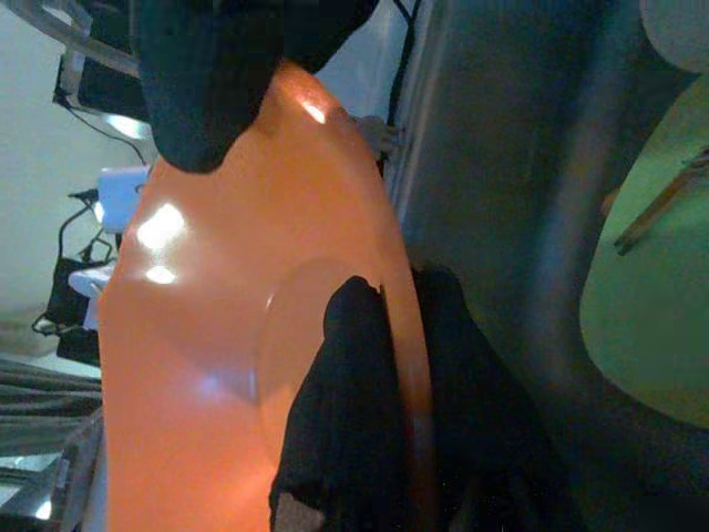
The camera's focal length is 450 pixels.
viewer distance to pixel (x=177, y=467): 8.1 inches
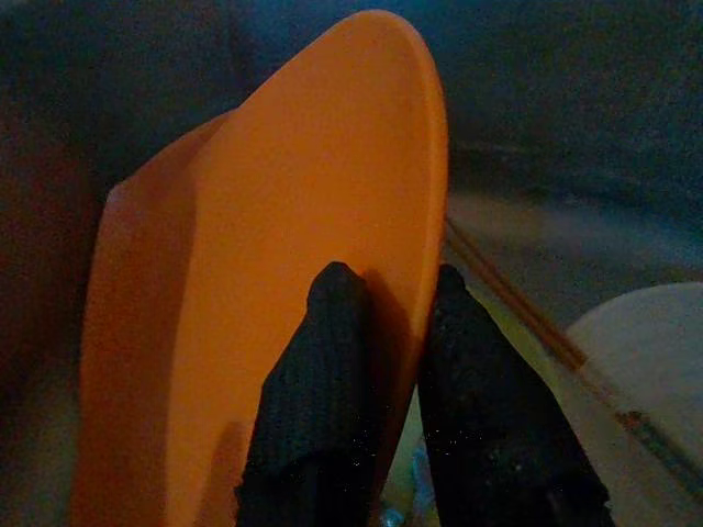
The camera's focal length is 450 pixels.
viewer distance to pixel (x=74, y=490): 7.5 inches
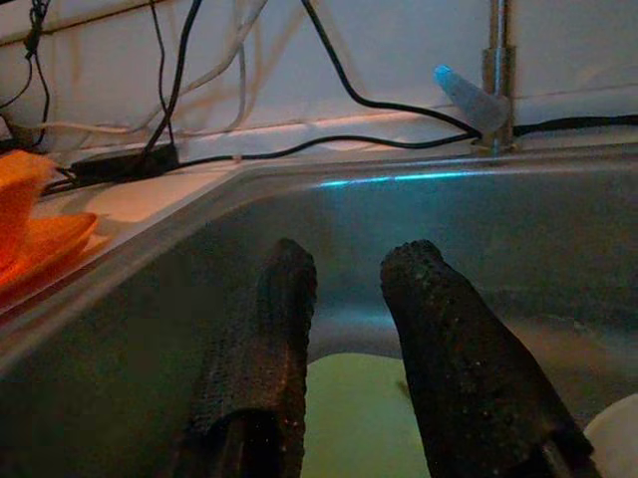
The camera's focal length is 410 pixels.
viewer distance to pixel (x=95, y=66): 20.7 inches
